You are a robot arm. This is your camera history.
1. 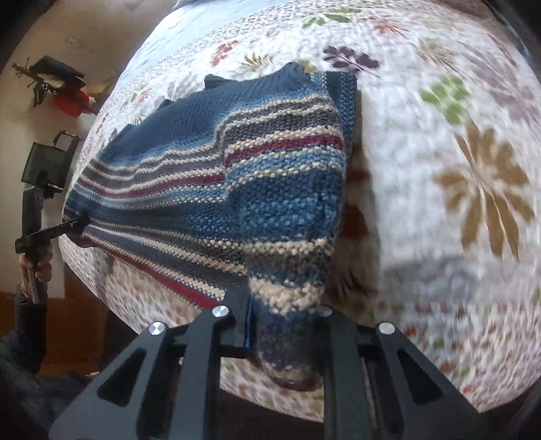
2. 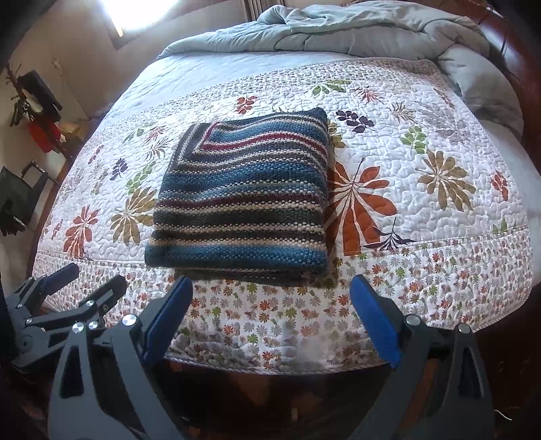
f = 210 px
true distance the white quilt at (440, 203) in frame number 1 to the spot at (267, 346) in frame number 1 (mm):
167
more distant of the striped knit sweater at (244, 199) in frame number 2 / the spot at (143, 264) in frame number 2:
spot at (143, 264) in frame number 2
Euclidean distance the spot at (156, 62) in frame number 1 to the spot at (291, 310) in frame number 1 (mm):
895
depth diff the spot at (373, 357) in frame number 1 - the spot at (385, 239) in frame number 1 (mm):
-90
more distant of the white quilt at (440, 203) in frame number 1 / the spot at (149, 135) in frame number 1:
spot at (149, 135) in frame number 1
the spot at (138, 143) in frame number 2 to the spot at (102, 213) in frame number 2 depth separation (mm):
120
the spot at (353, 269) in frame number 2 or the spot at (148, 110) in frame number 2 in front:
spot at (353, 269) in frame number 2
